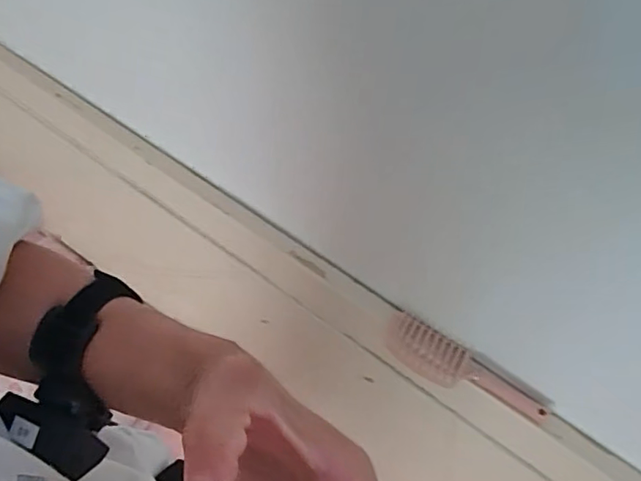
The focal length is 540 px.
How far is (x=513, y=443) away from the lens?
31.73 inches

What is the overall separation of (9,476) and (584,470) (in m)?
0.770

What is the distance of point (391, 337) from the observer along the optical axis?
0.835 m

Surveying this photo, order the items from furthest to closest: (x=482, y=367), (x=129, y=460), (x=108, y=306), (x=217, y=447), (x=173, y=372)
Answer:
(x=482, y=367)
(x=129, y=460)
(x=108, y=306)
(x=173, y=372)
(x=217, y=447)

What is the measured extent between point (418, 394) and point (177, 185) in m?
0.542

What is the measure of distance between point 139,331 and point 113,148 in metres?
0.796

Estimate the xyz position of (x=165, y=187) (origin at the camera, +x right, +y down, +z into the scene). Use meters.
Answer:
(-0.282, -0.096, 0.971)

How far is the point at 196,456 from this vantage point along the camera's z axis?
0.611 ft

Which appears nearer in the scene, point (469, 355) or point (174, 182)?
point (469, 355)

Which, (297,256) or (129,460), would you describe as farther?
(297,256)

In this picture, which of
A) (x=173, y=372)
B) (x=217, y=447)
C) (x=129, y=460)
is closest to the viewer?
(x=217, y=447)

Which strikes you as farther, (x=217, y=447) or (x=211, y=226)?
(x=211, y=226)

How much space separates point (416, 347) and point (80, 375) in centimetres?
61.1

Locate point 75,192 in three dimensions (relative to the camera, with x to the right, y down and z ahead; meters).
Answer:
(-0.486, -0.095, 1.050)

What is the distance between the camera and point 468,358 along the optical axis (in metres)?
0.831

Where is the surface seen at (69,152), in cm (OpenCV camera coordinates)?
(-50.1, -17.4, 105.5)

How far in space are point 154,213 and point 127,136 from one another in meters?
0.149

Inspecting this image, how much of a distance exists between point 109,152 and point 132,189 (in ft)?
0.270

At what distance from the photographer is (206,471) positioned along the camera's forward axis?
0.603ft

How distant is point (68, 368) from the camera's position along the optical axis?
0.944ft

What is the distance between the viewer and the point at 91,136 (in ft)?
3.358

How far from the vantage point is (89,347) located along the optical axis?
0.289m

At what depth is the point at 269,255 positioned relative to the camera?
2.980 ft
